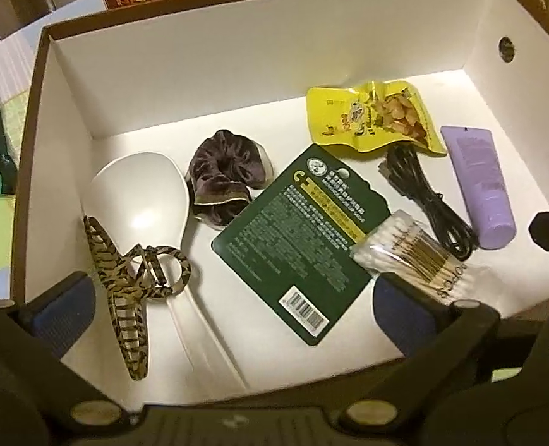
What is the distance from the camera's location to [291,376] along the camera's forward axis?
268mm

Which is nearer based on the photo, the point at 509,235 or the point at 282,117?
the point at 509,235

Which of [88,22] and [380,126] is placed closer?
[88,22]

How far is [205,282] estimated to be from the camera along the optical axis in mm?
299

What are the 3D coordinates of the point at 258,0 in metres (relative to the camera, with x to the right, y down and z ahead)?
(-0.009, -0.147, 0.289)

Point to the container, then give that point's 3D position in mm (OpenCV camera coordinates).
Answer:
(244,58), at (-21, -120, 330)

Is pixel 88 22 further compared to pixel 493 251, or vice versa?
pixel 493 251

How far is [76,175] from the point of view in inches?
11.57

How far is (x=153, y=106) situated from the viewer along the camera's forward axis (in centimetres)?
34.9

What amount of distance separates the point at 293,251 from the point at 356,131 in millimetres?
114

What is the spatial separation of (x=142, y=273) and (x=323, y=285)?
109 mm

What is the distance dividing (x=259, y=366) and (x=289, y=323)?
1.22 inches

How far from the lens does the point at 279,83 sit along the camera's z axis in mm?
361

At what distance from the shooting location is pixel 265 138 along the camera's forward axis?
1.185ft

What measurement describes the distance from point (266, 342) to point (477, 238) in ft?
0.509

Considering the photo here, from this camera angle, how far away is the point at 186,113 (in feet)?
1.197

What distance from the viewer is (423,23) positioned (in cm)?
33.8

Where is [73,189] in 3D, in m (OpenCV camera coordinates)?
(-0.128, -0.019, 0.281)
